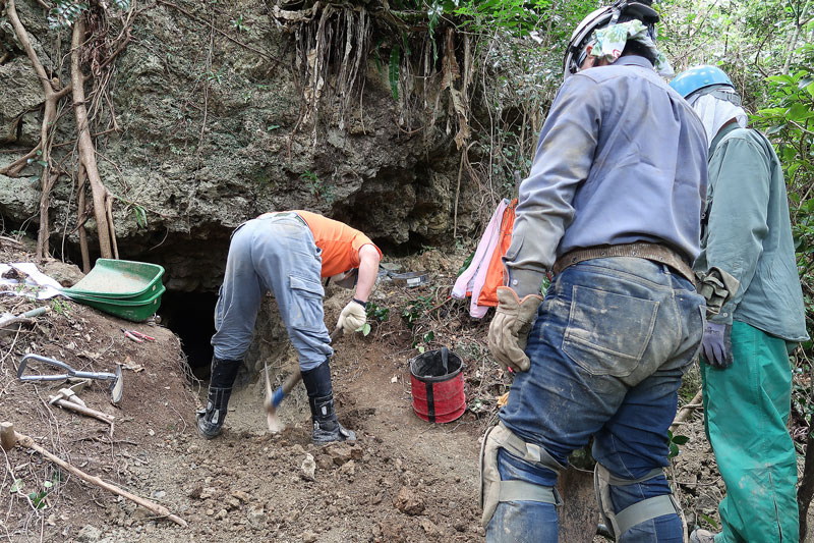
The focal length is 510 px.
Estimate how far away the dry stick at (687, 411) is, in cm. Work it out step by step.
Endpoints: (702, 395), (669, 429)
Actual size ≈ 23.8 cm
Size in pixels = √((702 - 669)² + (429 - 395)²) = 47 px
Distance = focal length · actual size / size in pixels = 510 · 23.8 / 47 = 258.3 cm
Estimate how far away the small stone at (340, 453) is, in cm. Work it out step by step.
Endpoints: (326, 451), (351, 451)
Actual size ≈ 14.4 cm
Size in pixels = 351 - 326 = 25 px
Distance = focal length · actual size / size in pixels = 510 · 14.4 / 25 = 293.8 cm
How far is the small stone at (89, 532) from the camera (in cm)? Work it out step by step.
Endpoints: (77, 534), (101, 534)
Actual size ≈ 10.1 cm
Size in pixels = 101 - 77 = 24 px
Distance = focal length · actual size / size in pixels = 510 · 10.1 / 24 = 214.6 cm
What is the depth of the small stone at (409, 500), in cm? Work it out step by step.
Endpoints: (394, 504), (425, 504)
Actual size ≈ 14.6 cm
Size in pixels = 425 - 394 = 31 px
Distance = focal length · actual size / size in pixels = 510 · 14.6 / 31 = 240.2 cm
